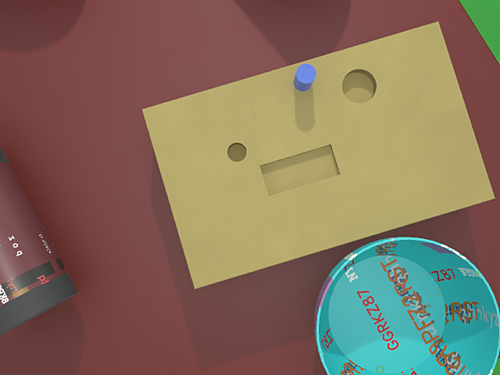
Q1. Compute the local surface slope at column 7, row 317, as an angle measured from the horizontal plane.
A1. 5 degrees

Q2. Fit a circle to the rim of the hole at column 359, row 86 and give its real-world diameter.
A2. 23 mm

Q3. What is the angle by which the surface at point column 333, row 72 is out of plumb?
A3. 90 degrees

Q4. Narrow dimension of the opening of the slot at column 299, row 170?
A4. 21 mm

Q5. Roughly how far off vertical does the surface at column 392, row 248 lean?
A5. 23 degrees

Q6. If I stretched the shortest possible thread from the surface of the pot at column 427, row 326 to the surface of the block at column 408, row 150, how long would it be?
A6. 4 mm

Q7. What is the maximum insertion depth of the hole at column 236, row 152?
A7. 11 mm

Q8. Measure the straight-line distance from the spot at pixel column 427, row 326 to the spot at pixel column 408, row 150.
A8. 134 mm

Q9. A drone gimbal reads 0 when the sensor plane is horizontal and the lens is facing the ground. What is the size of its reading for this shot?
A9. 3 degrees

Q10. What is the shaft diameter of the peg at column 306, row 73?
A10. 12 mm

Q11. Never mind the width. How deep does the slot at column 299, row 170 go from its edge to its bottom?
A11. 5 mm

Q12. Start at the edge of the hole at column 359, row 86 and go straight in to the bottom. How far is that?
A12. 9 mm

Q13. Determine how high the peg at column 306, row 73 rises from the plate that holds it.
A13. 22 mm

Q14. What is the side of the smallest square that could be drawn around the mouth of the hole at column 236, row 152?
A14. 13 mm

